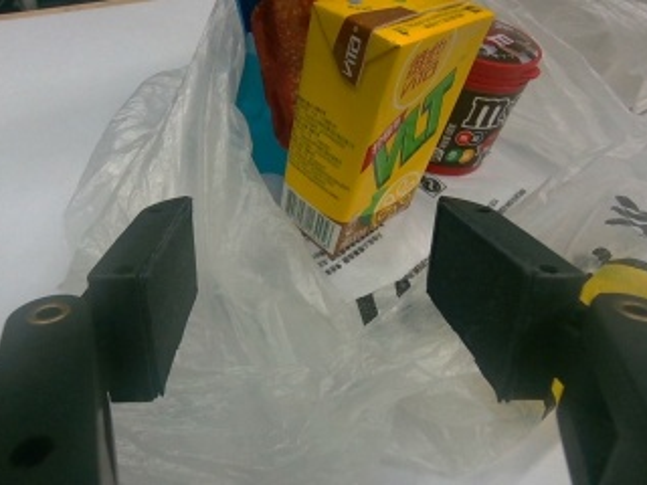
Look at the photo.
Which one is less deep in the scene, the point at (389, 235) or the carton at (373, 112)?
The carton at (373, 112), I think.
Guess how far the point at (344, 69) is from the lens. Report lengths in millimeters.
The camera is 161 mm from the point at (344, 69).
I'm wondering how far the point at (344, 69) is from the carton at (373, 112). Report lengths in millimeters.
My estimate is 19 mm.
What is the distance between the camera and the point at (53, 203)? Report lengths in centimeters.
The point at (53, 203) sits about 21.2 cm away.
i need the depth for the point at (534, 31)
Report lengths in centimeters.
That's 27.5 cm.
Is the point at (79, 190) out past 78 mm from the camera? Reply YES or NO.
YES
